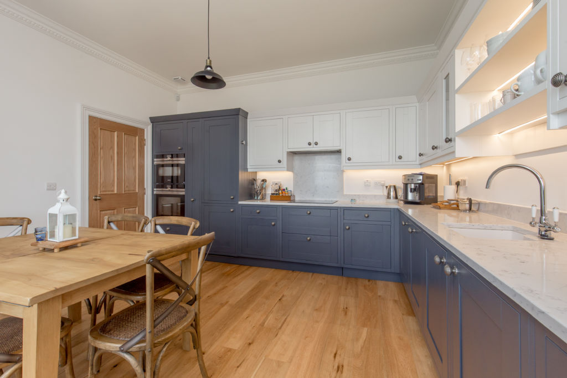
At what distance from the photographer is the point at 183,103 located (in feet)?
15.8

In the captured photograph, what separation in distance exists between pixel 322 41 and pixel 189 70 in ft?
7.14

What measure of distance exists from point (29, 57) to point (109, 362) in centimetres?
314

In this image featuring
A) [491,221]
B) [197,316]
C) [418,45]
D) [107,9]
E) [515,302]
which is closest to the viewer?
[515,302]

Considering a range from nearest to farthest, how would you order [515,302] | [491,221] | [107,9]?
[515,302] < [491,221] < [107,9]

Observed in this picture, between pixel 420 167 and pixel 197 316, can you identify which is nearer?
pixel 197 316

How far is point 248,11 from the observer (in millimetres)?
2717

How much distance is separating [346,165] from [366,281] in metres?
1.49

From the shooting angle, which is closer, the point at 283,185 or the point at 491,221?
the point at 491,221

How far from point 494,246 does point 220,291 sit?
2448 mm

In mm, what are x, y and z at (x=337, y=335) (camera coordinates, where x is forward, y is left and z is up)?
(1958, -413, -1124)

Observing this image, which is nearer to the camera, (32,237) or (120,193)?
(32,237)

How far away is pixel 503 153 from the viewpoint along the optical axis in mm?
1864

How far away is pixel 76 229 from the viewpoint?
166 cm

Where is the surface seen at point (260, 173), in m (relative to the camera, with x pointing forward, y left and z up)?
(4.19, 0.38, 0.25)

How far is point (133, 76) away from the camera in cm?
391

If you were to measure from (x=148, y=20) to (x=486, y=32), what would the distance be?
322 centimetres

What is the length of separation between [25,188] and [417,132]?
4.46 metres

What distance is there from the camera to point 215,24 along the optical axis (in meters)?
2.94

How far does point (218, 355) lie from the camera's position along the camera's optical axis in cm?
173

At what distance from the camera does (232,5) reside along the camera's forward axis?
262cm

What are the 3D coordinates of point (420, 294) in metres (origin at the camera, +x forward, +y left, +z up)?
(1.84, -0.99, -0.76)

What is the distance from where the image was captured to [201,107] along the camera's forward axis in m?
4.66
